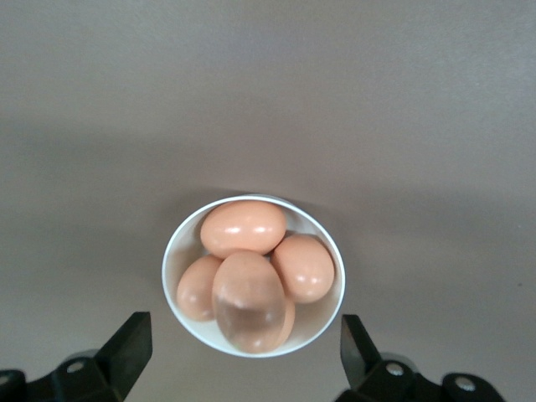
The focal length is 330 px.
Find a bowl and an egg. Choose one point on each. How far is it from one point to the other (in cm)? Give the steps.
Bowl: at (315, 316), depth ≈ 22.5 cm
Egg: at (252, 225), depth ≈ 20.8 cm
Offset in the image plane ≈ 7.7 cm
Depth offset = 22.5 - 20.8 = 1.7 cm
Distance = √(offset in the image plane² + depth offset²) = √(7.7² + 1.7²) = 7.9 cm
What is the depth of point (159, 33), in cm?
21.3
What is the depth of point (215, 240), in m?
0.212
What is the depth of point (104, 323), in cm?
28.6
